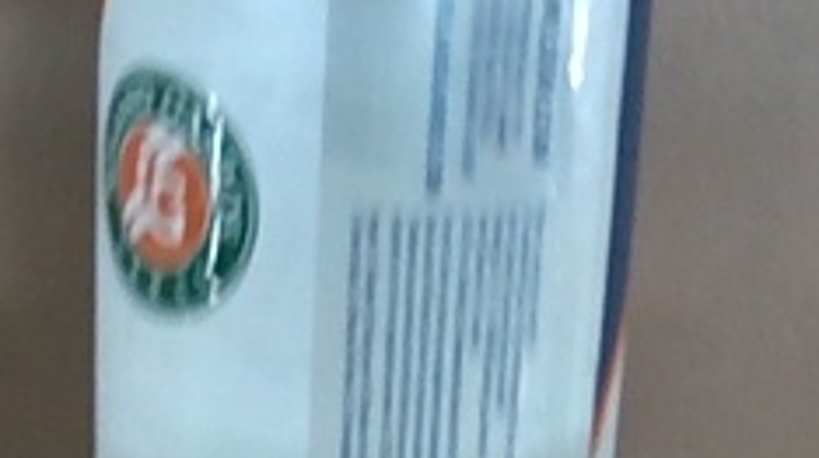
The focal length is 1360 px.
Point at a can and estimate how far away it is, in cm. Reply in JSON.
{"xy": [379, 141], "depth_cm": 15.1}
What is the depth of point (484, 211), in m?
0.155
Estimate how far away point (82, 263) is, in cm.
23.7
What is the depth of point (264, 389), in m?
0.158
